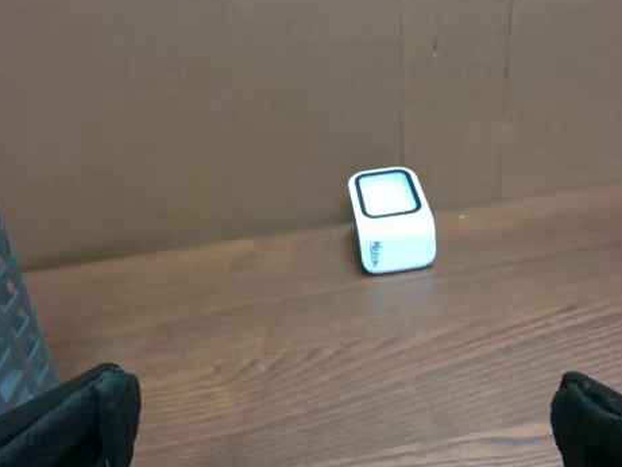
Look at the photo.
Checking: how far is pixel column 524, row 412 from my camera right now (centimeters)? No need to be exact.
approx. 33 centimeters
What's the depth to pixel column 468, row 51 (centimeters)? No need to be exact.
approx. 55 centimeters
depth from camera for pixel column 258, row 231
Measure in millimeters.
approx. 661 millimeters
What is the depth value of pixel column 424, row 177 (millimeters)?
approx. 629 millimeters
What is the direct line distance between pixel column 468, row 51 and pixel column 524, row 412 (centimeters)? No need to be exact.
approx. 44 centimeters
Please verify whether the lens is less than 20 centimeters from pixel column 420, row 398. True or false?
false
